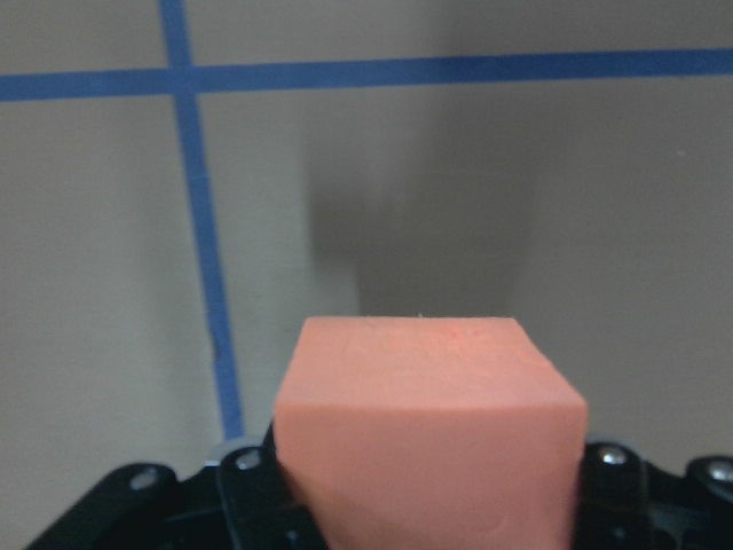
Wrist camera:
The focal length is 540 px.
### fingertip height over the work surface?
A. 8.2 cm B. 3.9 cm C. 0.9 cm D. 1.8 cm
A

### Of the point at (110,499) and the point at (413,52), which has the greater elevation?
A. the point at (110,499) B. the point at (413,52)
A

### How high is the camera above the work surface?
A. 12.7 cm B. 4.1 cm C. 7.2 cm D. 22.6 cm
D

